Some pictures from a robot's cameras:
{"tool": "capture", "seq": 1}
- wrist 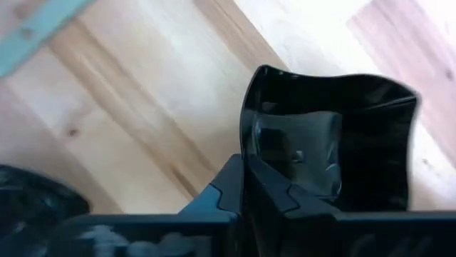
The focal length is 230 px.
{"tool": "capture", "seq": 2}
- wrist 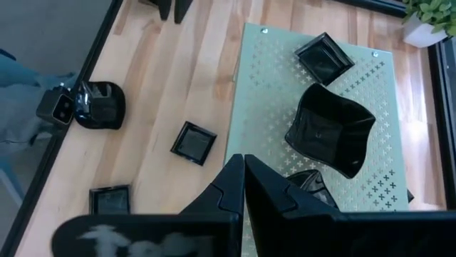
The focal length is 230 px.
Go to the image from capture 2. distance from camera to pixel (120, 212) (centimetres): 36
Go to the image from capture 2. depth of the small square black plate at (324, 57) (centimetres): 32
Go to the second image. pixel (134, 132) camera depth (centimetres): 41
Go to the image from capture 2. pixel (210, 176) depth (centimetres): 41
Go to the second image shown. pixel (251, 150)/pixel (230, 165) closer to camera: pixel (230, 165)
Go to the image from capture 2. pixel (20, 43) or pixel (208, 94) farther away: pixel (20, 43)
